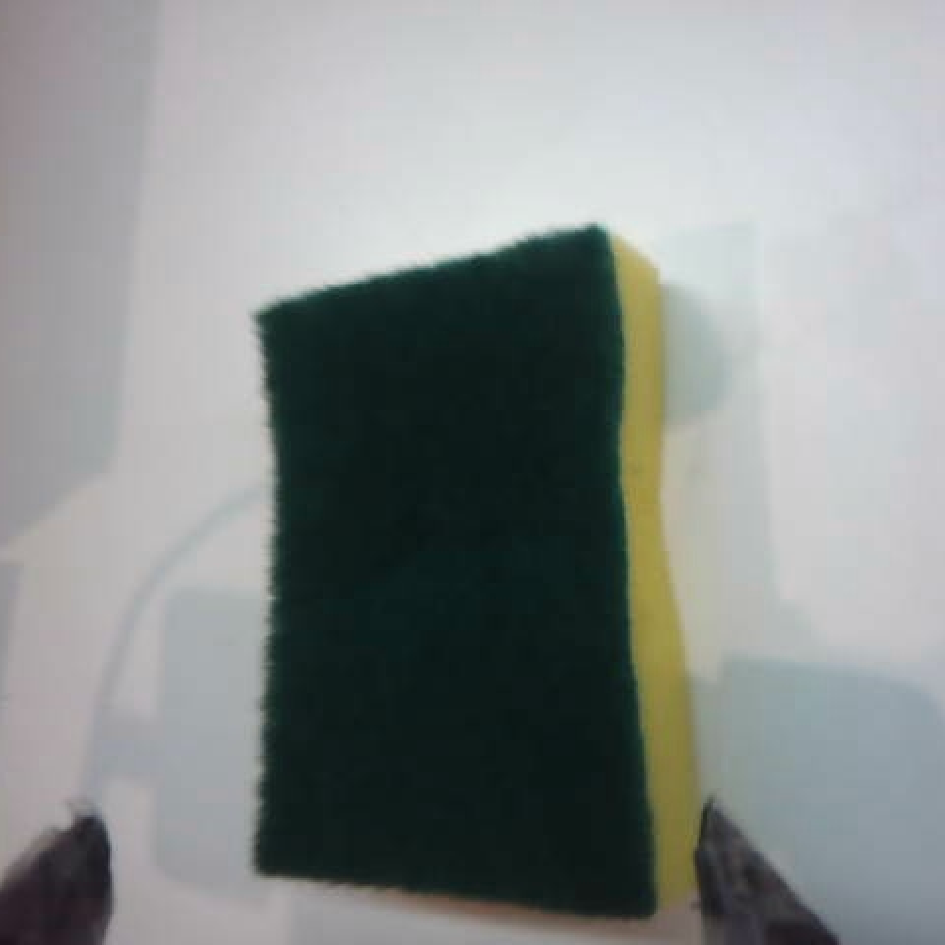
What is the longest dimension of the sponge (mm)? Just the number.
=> 104
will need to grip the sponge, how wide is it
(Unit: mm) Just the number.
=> 72
